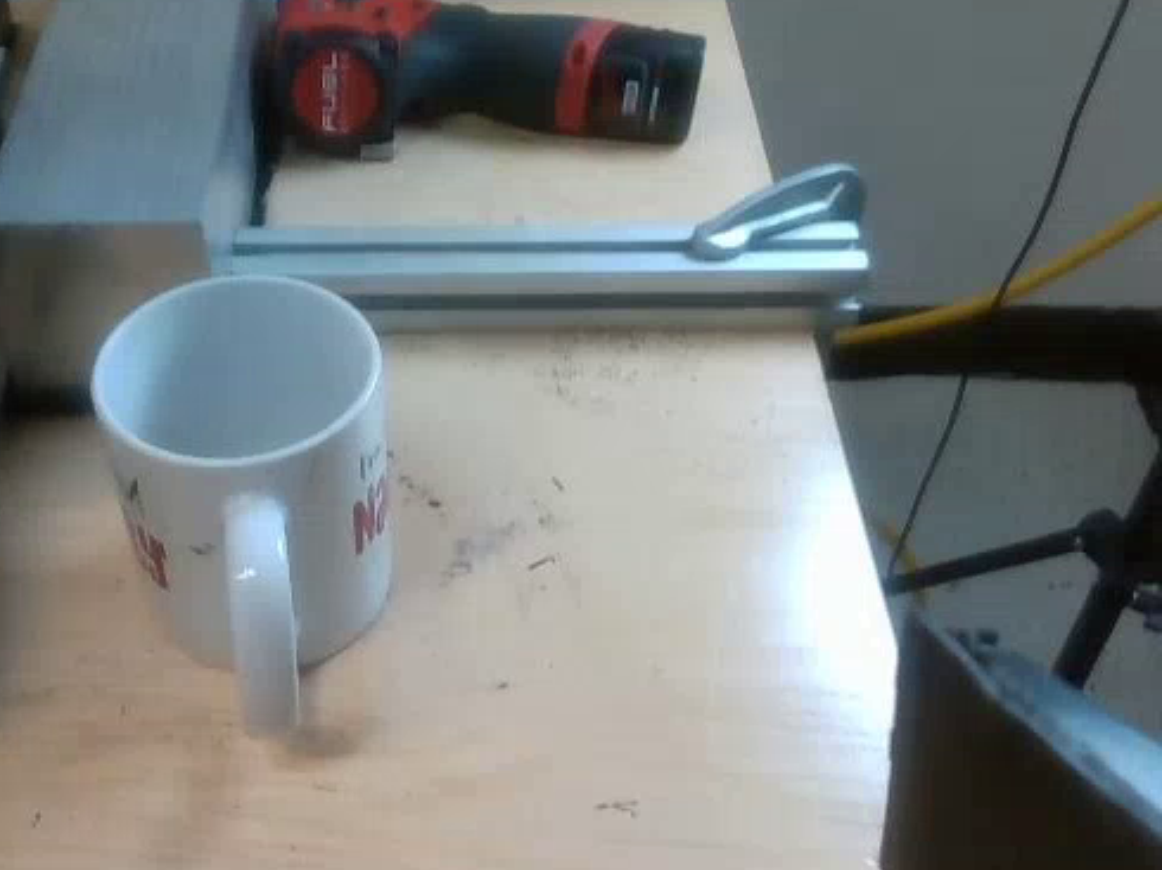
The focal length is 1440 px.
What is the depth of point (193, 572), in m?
0.416
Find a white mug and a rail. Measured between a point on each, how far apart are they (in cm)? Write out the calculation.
White mug: pixel (245, 482), depth ≈ 38.7 cm
Rail: pixel (548, 264), depth ≈ 55.7 cm
Offset in the image plane ≈ 12.5 cm
Depth offset = 55.7 - 38.7 = 17.0 cm
Straight-line distance = sqrt(offset in the image plane^2 + depth offset^2) = sqrt(12.5^2 + 17.0^2) = 21.1 cm
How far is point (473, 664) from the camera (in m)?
0.453
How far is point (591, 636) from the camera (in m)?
0.460
